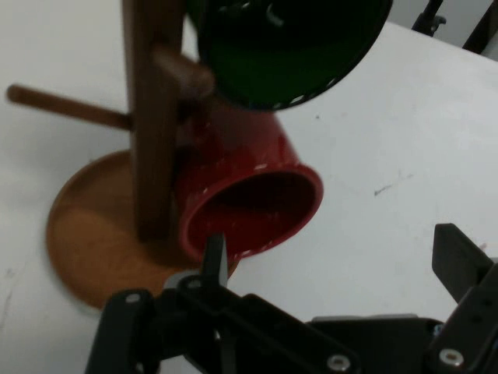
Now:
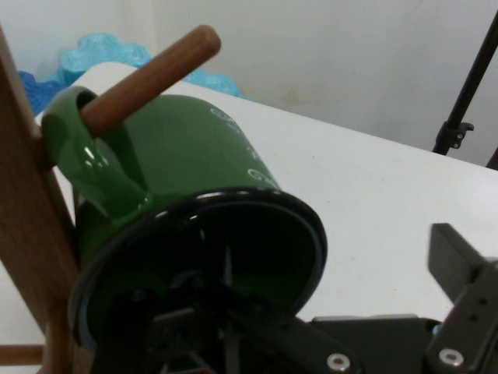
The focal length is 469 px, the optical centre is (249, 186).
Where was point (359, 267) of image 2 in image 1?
[348, 123]
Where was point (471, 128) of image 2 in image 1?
[444, 21]
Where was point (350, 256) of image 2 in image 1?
[341, 114]
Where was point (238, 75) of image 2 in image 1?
out of view
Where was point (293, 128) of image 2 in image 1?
out of view
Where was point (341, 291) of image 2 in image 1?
[333, 141]
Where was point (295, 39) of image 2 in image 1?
out of view
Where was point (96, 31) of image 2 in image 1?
out of view
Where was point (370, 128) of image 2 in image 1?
hidden
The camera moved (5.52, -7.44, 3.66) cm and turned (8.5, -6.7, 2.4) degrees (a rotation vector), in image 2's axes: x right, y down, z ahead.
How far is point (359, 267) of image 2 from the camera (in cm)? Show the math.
In image 1: (348, 123)
Lens distortion: small
Corrected for the turn = (348, 123) rotated by (-8.5, 6.7, -2.4) degrees = (404, 187)
Parallax in y = 187 - 267 = -80 px
Pixels from centre = 187 - 186 = 1 px
Depth = (focal length × move down - pixels from centre × move ahead) / parallax = (469 × (-7.44) - 1 × 3.66) / (-80) = (-3489.36 - 3.66) / (-80) = -3493.02 / (-80) = 43.7 cm
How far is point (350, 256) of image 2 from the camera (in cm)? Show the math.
In image 1: (341, 114)
Lens distortion: small
Corrected for the turn = (341, 114) rotated by (-8.5, 6.7, -2.4) degrees = (396, 178)
Parallax in y = 178 - 256 = -78 px
Pixels from centre = 178 - 186 = -8 px
Depth = (focal length × move down - pixels from centre × move ahead) / parallax = (469 × (-7.44) - (-8) × 3.66) / (-78) = (-3489.36 - (-29.28)) / (-78) = -3460.08 / (-78) = 44.4 cm
